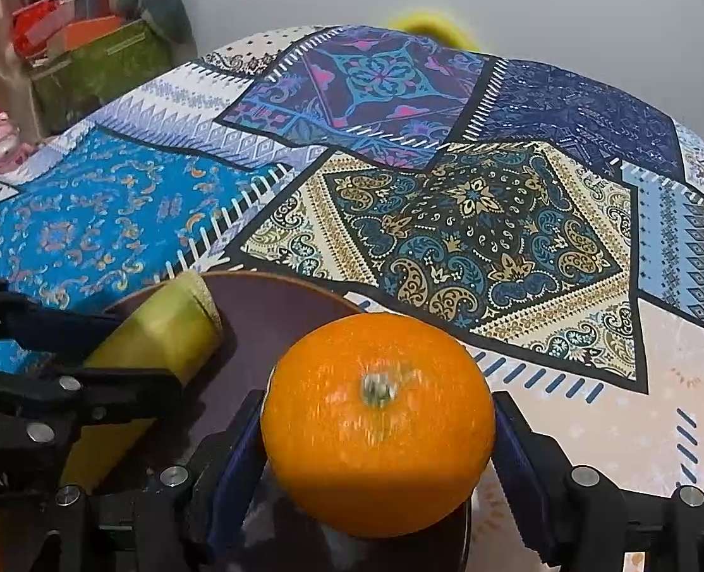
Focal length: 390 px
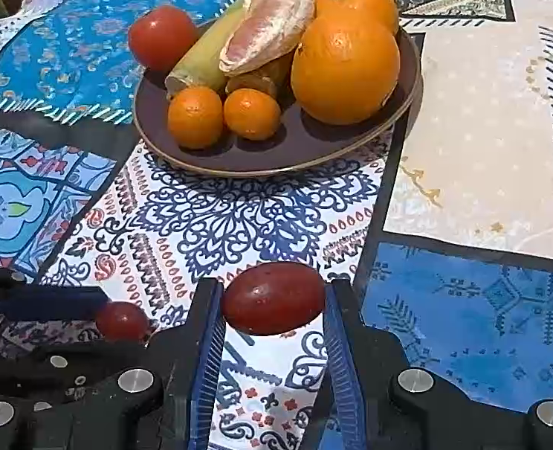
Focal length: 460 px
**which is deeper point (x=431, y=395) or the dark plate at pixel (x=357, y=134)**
the dark plate at pixel (x=357, y=134)

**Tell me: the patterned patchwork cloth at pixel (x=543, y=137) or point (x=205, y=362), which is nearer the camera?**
point (x=205, y=362)

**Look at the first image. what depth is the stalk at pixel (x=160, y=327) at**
5.4 inches

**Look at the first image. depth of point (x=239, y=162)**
11.3 inches

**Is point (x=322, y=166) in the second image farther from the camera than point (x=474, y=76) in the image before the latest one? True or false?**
false

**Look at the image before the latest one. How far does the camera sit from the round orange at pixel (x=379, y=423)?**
3.3 inches

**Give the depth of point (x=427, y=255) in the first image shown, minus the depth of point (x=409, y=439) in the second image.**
5.2 inches

